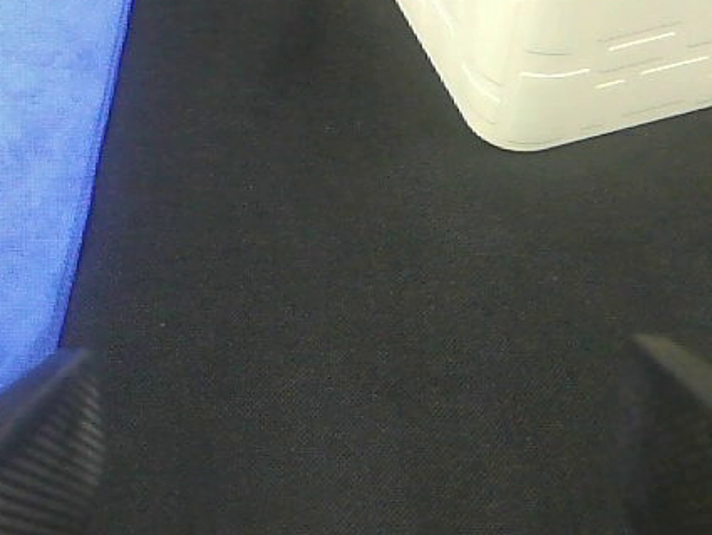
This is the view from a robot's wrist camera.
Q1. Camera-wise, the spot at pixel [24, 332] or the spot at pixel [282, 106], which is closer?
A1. The spot at pixel [24, 332]

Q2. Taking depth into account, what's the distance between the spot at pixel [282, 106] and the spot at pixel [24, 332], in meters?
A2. Around 0.17 meters

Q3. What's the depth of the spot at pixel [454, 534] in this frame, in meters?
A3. Around 0.34 meters

